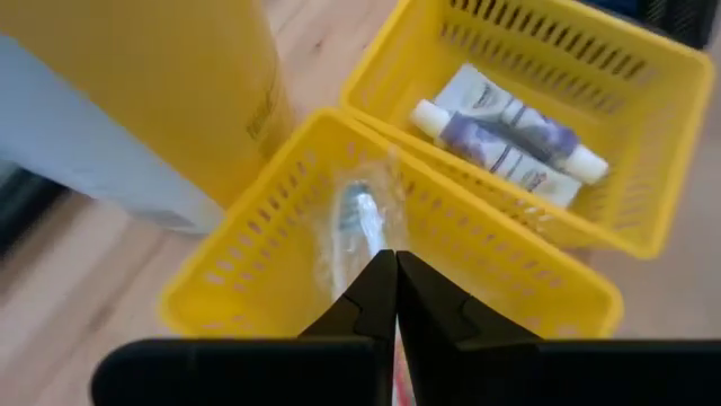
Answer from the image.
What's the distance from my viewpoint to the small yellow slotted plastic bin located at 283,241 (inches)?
7.7 in.
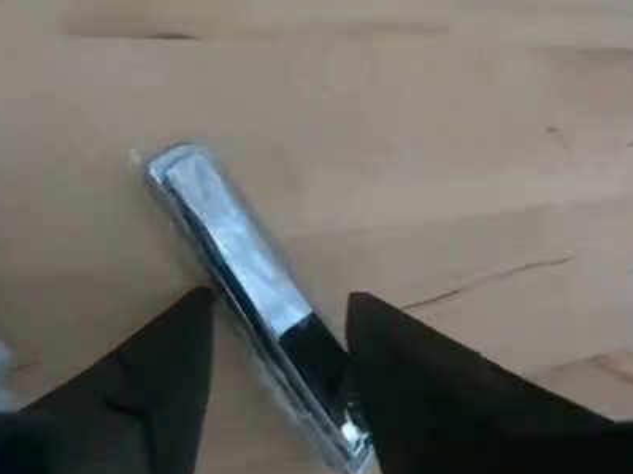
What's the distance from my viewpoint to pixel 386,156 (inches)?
5.1 in.
